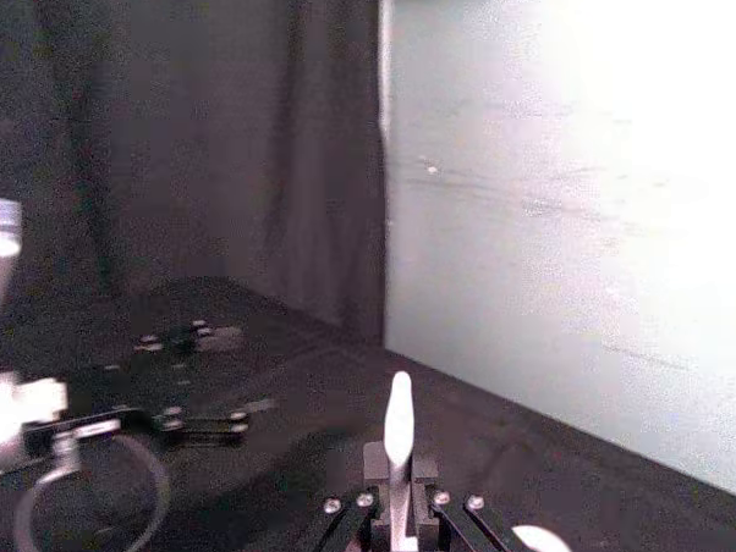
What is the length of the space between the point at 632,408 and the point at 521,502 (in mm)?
461

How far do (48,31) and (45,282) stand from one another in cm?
33.4

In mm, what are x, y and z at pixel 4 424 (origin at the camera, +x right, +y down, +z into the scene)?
(-212, 87, 276)

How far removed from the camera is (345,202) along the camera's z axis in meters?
0.91

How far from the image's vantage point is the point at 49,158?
0.64m

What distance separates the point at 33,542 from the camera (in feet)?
1.15

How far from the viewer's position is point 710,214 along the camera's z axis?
618 millimetres

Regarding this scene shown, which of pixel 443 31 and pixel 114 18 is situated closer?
pixel 114 18

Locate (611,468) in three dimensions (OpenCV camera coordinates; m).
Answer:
(0.215, 0.170, 0.423)

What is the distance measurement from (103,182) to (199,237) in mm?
180

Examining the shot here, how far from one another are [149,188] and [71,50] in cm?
20.9

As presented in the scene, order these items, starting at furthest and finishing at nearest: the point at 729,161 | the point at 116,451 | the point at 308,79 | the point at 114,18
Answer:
1. the point at 308,79
2. the point at 114,18
3. the point at 729,161
4. the point at 116,451

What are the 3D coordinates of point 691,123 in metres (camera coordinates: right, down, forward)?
(0.408, -0.192, 0.604)

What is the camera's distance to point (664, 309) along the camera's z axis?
0.68 m

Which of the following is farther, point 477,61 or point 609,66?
point 477,61

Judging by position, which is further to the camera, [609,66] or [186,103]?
[186,103]

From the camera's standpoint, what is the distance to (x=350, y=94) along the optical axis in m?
0.84

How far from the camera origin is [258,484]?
409 mm

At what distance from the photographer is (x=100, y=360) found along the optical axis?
1.982 ft

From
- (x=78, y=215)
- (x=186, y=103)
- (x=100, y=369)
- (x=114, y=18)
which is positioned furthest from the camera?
(x=186, y=103)

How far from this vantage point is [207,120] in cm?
76.4

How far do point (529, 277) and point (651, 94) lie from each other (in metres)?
0.31

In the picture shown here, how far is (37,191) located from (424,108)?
1.990 feet
